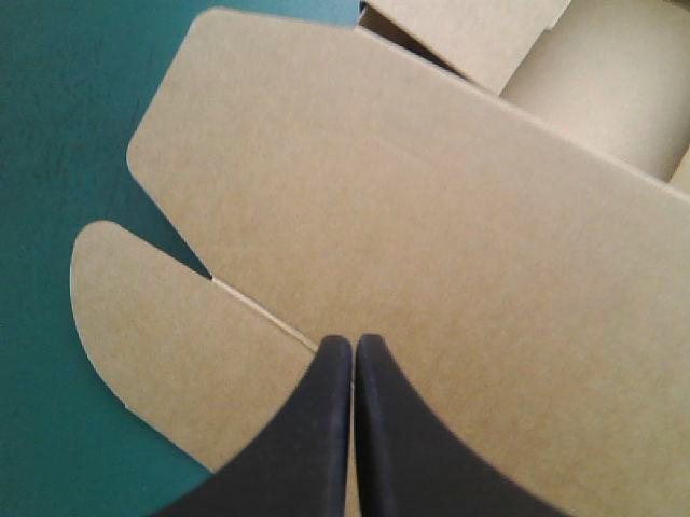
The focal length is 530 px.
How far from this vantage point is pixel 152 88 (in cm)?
42.9

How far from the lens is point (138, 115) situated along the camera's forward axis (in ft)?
1.39

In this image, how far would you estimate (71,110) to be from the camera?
1.406 feet

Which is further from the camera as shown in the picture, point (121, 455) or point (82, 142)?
point (82, 142)

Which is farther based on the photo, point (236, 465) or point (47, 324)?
point (47, 324)

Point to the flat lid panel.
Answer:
[431, 206]

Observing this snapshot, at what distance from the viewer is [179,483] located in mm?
333

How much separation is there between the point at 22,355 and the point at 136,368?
0.09 metres

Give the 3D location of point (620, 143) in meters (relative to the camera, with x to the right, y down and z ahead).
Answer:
(0.195, -0.063, 0.378)

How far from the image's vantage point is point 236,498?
0.06 meters

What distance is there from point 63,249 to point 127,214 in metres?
0.05

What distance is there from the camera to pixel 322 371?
10.0 centimetres

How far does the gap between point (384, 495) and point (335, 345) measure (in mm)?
50

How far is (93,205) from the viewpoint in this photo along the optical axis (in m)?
0.40

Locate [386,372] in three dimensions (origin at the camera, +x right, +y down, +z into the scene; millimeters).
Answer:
(8, 26, 100)

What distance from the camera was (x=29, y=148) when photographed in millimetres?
420

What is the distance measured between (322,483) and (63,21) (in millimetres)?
505

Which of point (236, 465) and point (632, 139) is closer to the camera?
point (236, 465)
